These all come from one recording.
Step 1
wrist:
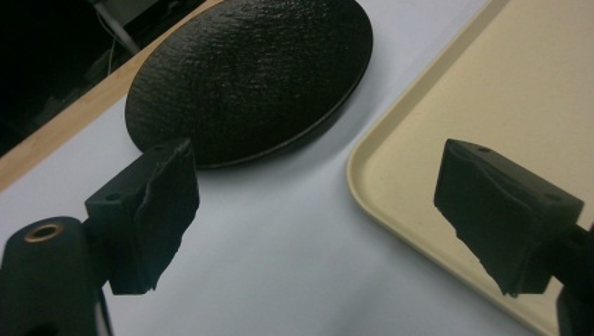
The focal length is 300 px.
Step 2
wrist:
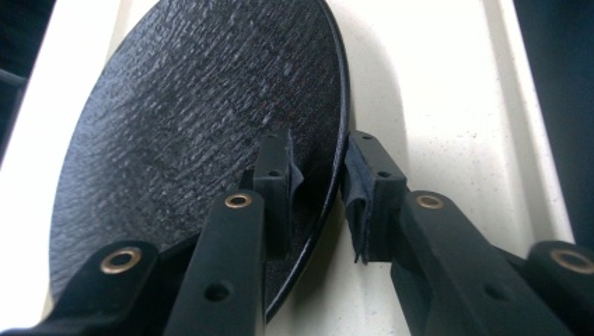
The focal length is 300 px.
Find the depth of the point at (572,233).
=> 7.7 cm
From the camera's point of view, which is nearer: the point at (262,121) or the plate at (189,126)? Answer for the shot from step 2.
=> the point at (262,121)
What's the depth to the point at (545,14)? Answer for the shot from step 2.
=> 9.3 cm
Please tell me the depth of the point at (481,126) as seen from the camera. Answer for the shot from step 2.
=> 9.5 cm
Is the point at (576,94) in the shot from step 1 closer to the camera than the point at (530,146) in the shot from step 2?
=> no
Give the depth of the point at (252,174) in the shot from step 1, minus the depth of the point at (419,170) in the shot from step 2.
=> 10.4 cm
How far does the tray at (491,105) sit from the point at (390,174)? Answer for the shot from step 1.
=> 7.7 cm
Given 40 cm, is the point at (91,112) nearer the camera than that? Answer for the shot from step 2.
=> yes
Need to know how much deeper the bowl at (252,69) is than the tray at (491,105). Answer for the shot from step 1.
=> 7.1 cm
